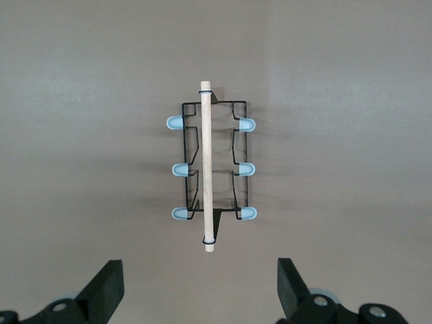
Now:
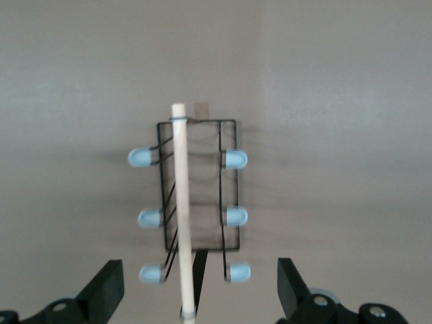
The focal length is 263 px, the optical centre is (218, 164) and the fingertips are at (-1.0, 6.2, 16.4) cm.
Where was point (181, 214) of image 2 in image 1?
[206, 162]
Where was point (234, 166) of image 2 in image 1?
[245, 129]
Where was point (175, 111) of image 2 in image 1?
[203, 86]
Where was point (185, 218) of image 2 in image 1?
[209, 166]
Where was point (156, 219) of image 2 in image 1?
[186, 169]
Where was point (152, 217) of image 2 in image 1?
[183, 168]
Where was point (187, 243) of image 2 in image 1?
[210, 186]
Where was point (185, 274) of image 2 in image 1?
[207, 208]
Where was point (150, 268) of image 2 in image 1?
[180, 209]
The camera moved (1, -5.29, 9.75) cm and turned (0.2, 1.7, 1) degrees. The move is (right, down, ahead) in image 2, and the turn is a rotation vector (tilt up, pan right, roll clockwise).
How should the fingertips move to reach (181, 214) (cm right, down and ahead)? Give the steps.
Match in image 1: (206, 162)
Lens distortion: small
With the camera's turn undone = (206, 162) rotated by (-0.2, -1.7, -1) degrees = (198, 163)
Parallax in y = 163 − 214 = -51 px
Pixels from centre = 163 − 164 = -1 px
Depth = (focal length × move down − pixels from centre × move ahead) ÷ parallax = (263 × (-5.29) − (-1) × 9.75) ÷ (-51) = (-1391.27 − (-9.75)) ÷ (-51) = -1381.52 ÷ (-51) = 27.1 cm
Right of the camera = (x − centre x) × depth ÷ focal length = (181 − 218) × 27.1 ÷ 263 = -3.8 cm
Down from the camera = (y − centre y) × depth ÷ focal length = (214 − 164) × 27.1 ÷ 263 = 5.2 cm
Offset = (right, down, depth) − fingertips = (-3.8, 5.2, 27.1) − (-1.0, 6.2, 16.4) = (-2.8, -1.0, 10.7) cm
Between the fingers? no
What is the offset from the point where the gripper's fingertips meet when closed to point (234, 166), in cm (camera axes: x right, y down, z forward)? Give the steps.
Match in image 1: (245, 129)
Lens distortion: small
With the camera's turn undone = (245, 129) rotated by (-0.2, -1.7, -1) degrees = (237, 130)
Parallax in y = 130 − 166 = -36 px
Pixels from centre = 130 − 164 = -34 px
Depth = (focal length × move down − pixels from centre × move ahead) ÷ parallax = (263 × (-5.29) − (-34) × 9.75) ÷ (-36) = (-1391.27 − (-331.5)) ÷ (-36) = -1059.77 ÷ (-36) = 29.4 cm
Right of the camera = (x − centre x) × depth ÷ focal length = (234 − 218) × 29.4 ÷ 263 = 1.8 cm
Down from the camera = (y − centre y) × depth ÷ focal length = (166 − 164) × 29.4 ÷ 263 = 0.2 cm
Offset = (right, down, depth) − fingertips = (1.8, 0.2, 29.4) − (-1.0, 6.2, 16.4) = (2.8, -6.0, 13.0) cm
Between the fingers? no
